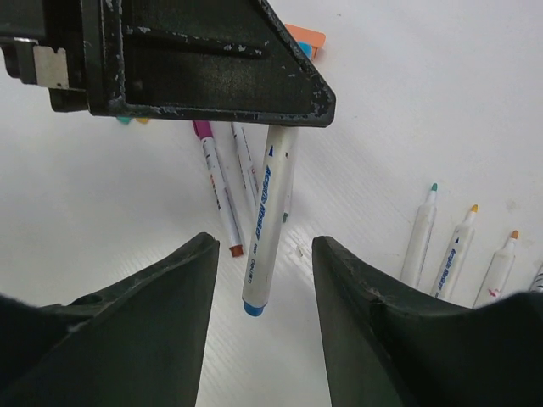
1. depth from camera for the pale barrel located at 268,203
~14.7 cm
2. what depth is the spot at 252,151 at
~27.7 cm
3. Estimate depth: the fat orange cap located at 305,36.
~28.1 cm
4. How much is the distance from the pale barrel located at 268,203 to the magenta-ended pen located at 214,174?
~12.7 cm
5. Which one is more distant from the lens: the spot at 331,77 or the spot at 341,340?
the spot at 331,77
